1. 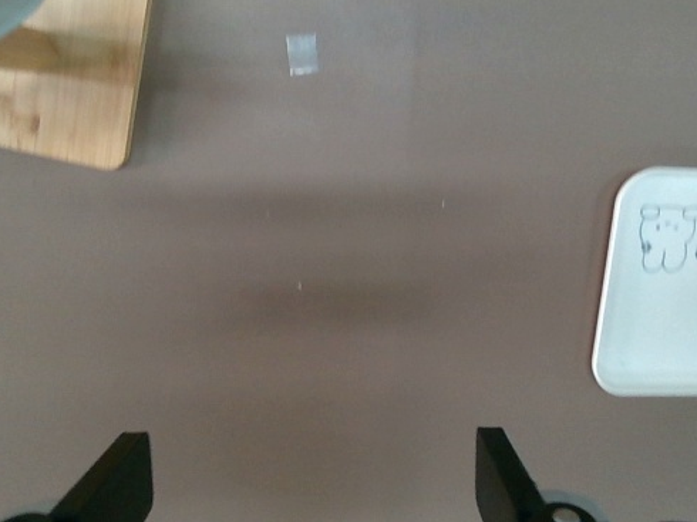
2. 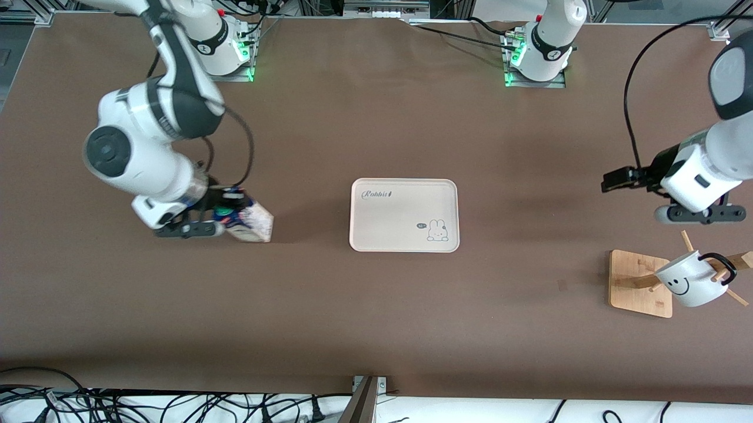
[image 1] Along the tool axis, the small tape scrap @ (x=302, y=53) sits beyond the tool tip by 11.9 inches.
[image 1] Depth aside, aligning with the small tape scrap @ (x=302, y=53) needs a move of 1.2 inches to the left and 7.3 inches up.
